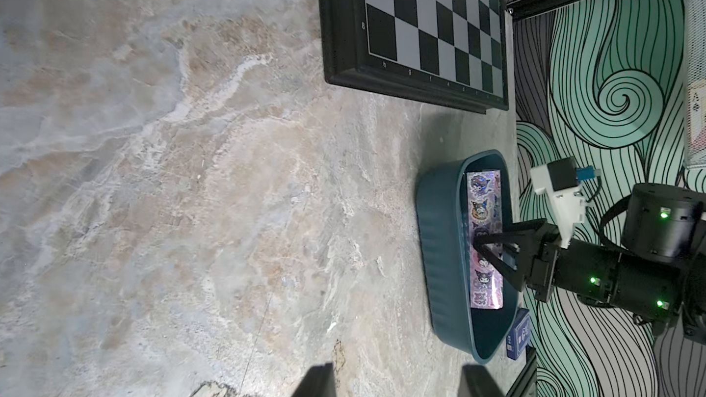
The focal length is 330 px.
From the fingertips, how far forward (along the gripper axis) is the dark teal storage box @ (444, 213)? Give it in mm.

263 mm

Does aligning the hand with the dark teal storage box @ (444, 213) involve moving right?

yes

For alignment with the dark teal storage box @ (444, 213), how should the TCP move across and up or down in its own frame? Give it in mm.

54 mm right; 103 mm down

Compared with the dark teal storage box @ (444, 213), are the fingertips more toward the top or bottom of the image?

bottom

